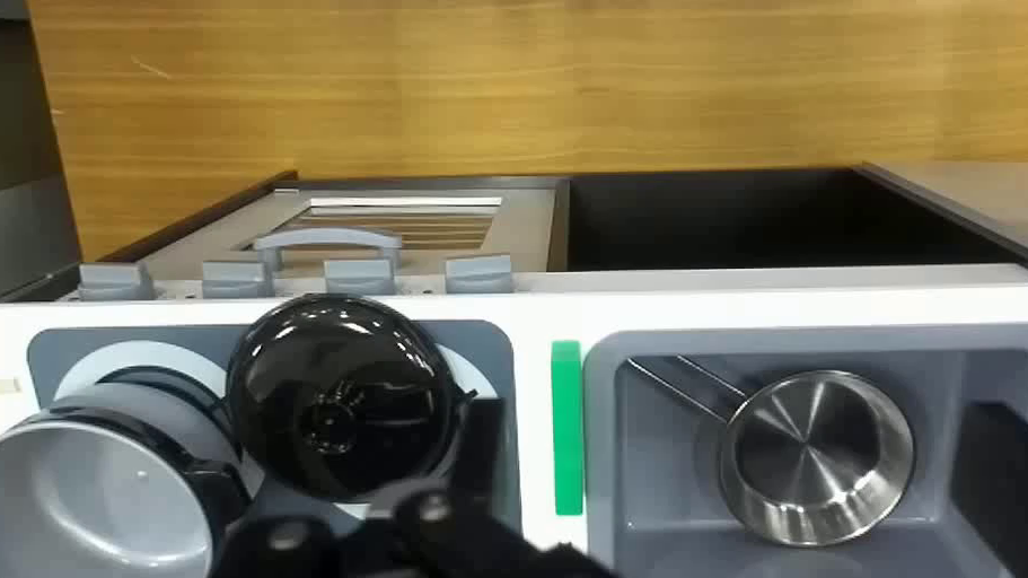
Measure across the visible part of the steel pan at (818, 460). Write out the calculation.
Physical span ≈ 10.1 cm
Opposite edges: (760, 536), (774, 382)
Span in pixels = sqrt((774 - 760)^2 + (536 - 382)^2) = 155 px
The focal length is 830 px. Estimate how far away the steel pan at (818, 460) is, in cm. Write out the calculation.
Depth = focal length * physical span / span in pixels = 830 * 10.1 / 155 = 54.1 cm
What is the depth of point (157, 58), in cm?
87.7
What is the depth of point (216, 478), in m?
0.402
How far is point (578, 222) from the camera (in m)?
0.872
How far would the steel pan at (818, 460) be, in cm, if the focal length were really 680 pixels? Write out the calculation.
Depth = focal length * physical span / span in pixels = 680 * 10.1 / 155 = 44.3 cm
